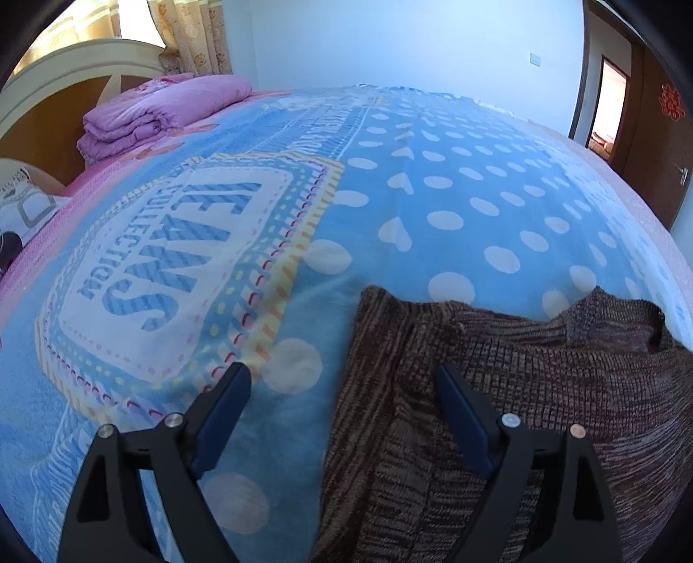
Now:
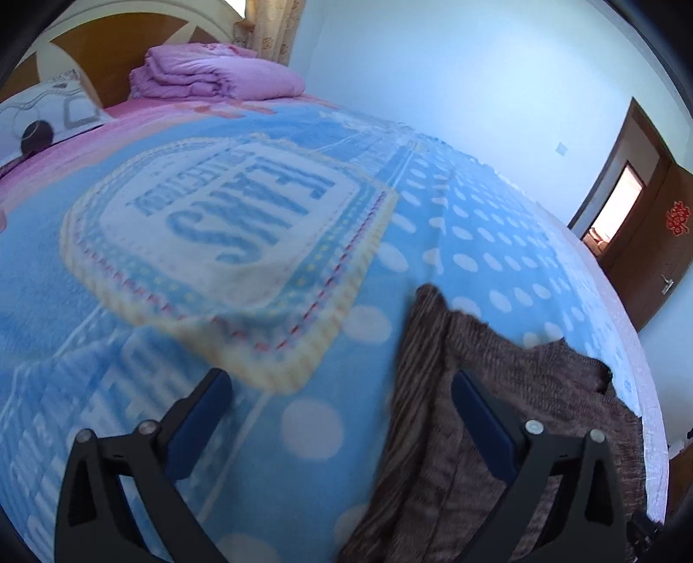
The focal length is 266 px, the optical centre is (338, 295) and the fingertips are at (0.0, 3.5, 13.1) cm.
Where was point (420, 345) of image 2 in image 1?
[359, 385]
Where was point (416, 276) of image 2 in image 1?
[364, 270]
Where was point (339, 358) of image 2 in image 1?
[261, 419]
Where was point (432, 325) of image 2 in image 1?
[378, 349]
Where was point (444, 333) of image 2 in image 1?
[398, 357]
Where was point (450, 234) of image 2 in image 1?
[420, 190]
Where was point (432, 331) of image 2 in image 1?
[379, 359]
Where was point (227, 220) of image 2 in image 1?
[150, 278]
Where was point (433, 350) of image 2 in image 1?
[379, 389]
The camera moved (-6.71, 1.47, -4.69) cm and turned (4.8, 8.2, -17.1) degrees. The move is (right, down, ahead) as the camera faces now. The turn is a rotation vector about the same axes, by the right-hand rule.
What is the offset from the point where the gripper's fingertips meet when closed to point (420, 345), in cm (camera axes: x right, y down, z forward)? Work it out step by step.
Match in image 1: (359, 385)
Lens distortion: small
Without the rotation = (359, 385) rotated by (-4.8, -8.2, 17.1) degrees = (290, 408)
Disparity in x = 290 - 420 = -130 px
Pixels from centre = 290 - 338 = -48 px
Depth = (focal length * move right - pixels from centre * move ahead) / disparity = (266 * (-6.71) - (-48) * (-4.69)) / (-130) = (-1784.86 - 225.12) / (-130) = -2009.98 / (-130) = 15.5 cm
Right of the camera ~ 4.9 cm
Down from the camera ~ 3.0 cm
Offset = (right, down, depth) - fingertips = (4.9, 3.0, 15.5) - (0.0, 3.5, 13.1) = (4.9, -0.5, 2.4) cm
Between the fingers? no
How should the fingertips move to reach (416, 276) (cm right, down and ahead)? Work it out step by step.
Match in image 1: (364, 270)
Lens distortion: small
Without the rotation = (364, 270) rotated by (-4.8, -8.2, 17.1) degrees = (329, 295)
Disparity in x = 329 - 416 = -87 px
Pixels from centre = 329 - 338 = -9 px
Depth = (focal length * move right - pixels from centre * move ahead) / disparity = (266 * (-6.71) - (-9) * (-4.69)) / (-87) = (-1784.86 - 42.21) / (-87) = -1827.07 / (-87) = 21.0 cm
Right of the camera ~ 6.3 cm
Down from the camera ~ -1.5 cm
Offset = (right, down, depth) - fingertips = (6.3, -1.5, 21.0) - (0.0, 3.5, 13.1) = (6.3, -5.0, 7.9) cm
Between the fingers? no
